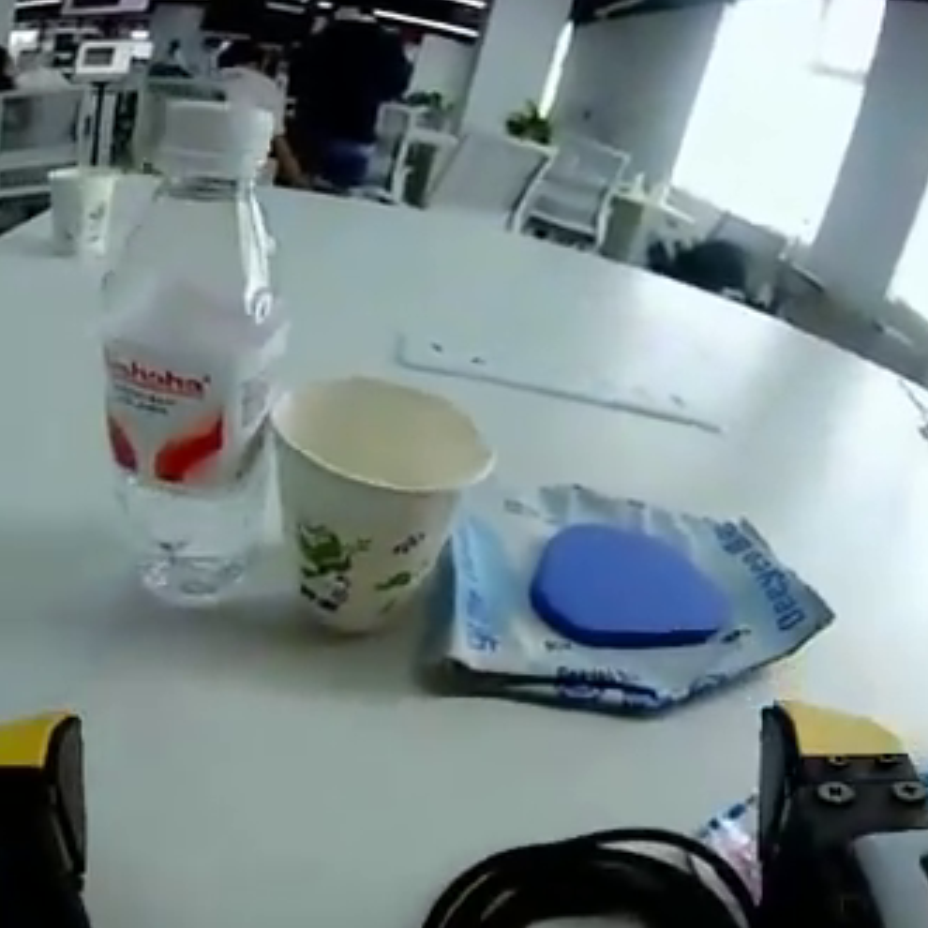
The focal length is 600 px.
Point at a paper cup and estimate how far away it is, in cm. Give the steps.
Location: (381, 456)
Edges: (376, 380), (399, 610)
Size in the image = √((399 - 376)² + (610 - 380)²) = 231 px
True size ≈ 8.7 cm
Distance from the camera = focal length × true size / size in the image = 600 × 8.7 / 231 = 22.6 cm
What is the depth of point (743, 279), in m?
2.209
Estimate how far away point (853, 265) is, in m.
2.107
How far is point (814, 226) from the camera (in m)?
2.399
